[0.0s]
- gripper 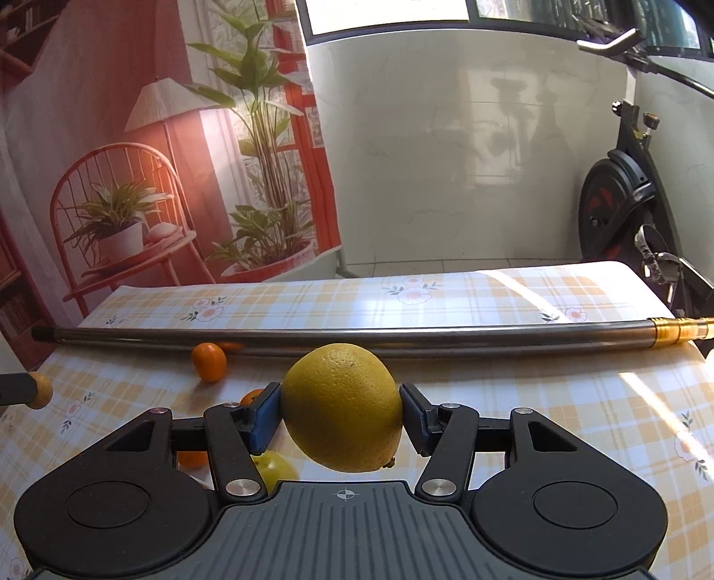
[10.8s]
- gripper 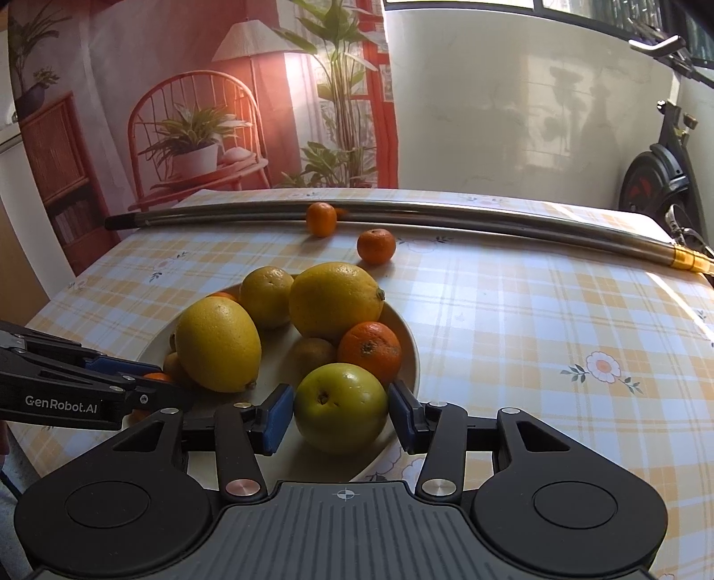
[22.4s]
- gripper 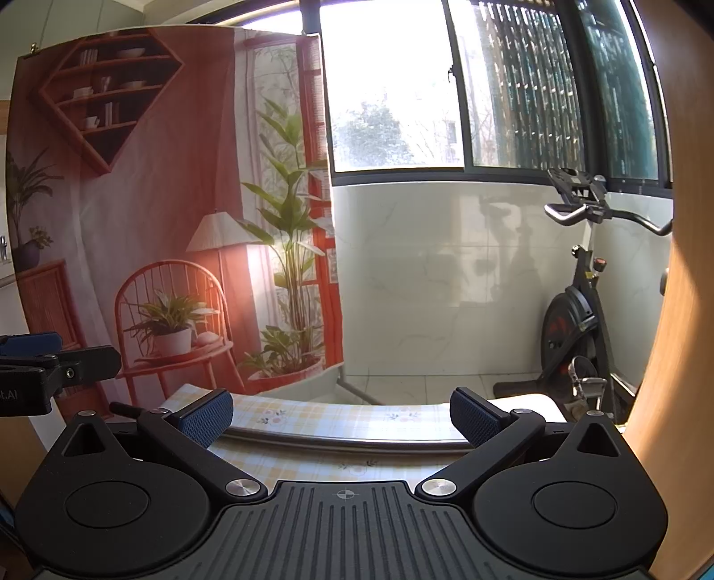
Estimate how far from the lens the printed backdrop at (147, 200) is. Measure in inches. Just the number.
36.0
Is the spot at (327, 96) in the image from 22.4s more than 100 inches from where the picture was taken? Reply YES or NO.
NO
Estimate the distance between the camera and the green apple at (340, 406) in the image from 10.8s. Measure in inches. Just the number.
5.2
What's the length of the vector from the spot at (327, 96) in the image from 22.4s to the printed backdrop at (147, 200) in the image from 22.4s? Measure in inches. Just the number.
38.7
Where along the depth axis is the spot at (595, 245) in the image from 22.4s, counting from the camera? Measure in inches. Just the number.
43.1
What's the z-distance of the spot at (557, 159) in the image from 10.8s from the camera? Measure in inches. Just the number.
42.9
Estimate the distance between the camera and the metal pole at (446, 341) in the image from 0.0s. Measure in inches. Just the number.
10.9
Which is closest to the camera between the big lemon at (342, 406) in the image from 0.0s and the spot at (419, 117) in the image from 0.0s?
big lemon at (342, 406) in the image from 0.0s
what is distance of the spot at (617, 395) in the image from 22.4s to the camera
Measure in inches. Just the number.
30.0
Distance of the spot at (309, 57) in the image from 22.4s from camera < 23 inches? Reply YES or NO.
NO
